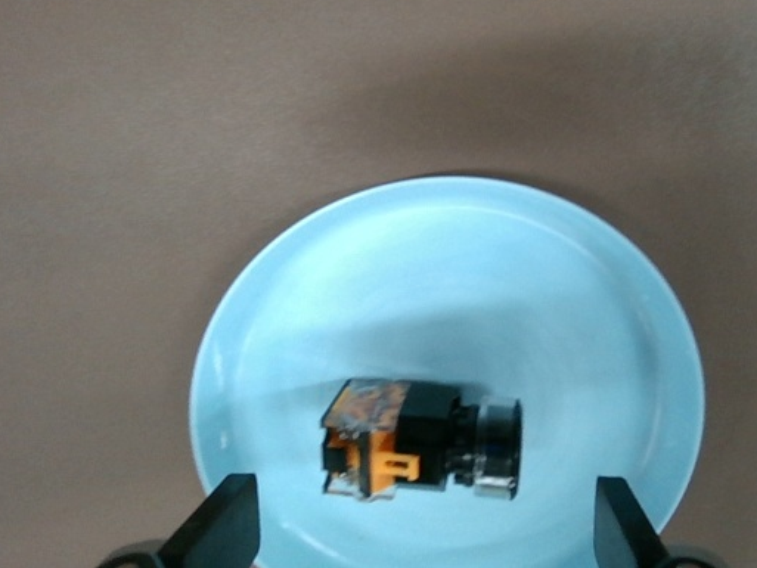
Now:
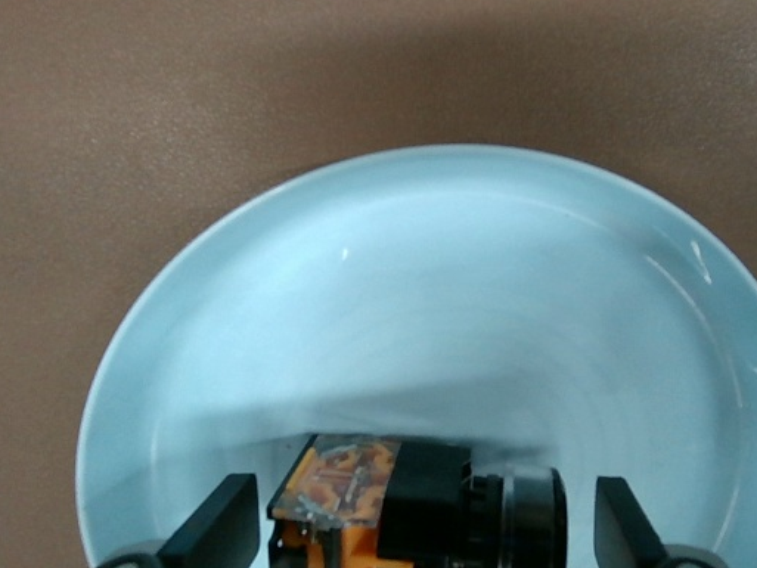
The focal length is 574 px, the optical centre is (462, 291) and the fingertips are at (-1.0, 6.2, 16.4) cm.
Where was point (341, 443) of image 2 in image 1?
[368, 384]
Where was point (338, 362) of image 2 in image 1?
[366, 326]
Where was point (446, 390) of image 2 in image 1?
[442, 346]
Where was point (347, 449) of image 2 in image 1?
[372, 388]
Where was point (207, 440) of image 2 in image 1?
[275, 384]
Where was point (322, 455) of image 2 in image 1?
[355, 391]
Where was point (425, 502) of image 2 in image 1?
[425, 418]
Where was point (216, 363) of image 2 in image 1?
[282, 328]
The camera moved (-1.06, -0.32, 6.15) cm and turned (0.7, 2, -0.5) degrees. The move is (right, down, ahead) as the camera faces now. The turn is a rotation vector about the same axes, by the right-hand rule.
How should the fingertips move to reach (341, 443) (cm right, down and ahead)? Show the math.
Same point in image 1: (368, 384)
Lens distortion: small
Corrected for the turn = (368, 384) rotated by (-0.7, -2, 0.5) degrees = (346, 391)
Shift in y = 391 - 443 = -52 px
Pixels from centre = 391 - 291 = 100 px
Depth = (focal length * move down - pixels from centre * move ahead) / shift = (574 * (-0.32) - 100 * 6.15) / (-52) = (-183.68 - 615) / (-52) = -798.68 / (-52) = 15.4 cm
Right of the camera = (x - centre x) * depth / focal length = (341 - 462) * 15.4 / 574 = -3.2 cm
Down from the camera = (y - centre y) * depth / focal length = (443 - 291) * 15.4 / 574 = 4.1 cm
From the fingertips = (right, down, depth) - fingertips = (-3.2, 4.1, 15.4) - (-1.0, 6.2, 16.4) = (-2.2, -2.1, -1.0) cm
Between the fingers? no
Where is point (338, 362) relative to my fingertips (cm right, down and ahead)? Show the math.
Same point in image 1: (366, 326)
Lens distortion: small
Corrected for the turn = (366, 326) rotated by (-0.7, -2, 0.5) degrees = (345, 332)
Shift in y = 332 - 362 = -30 px
Pixels from centre = 332 - 291 = 41 px
Depth = (focal length * move down - pixels from centre * move ahead) / shift = (574 * (-0.32) - 41 * 6.15) / (-30) = (-183.68 - 252.15) / (-30) = -435.83 / (-30) = 14.5 cm
Right of the camera = (x - centre x) * depth / focal length = (338 - 462) * 14.5 / 574 = -3.1 cm
Down from the camera = (y - centre y) * depth / focal length = (362 - 291) * 14.5 / 574 = 1.8 cm
From the fingertips = (right, down, depth) - fingertips = (-3.1, 1.8, 14.5) - (-1.0, 6.2, 16.4) = (-2.1, -4.4, -1.9) cm
Between the fingers? no
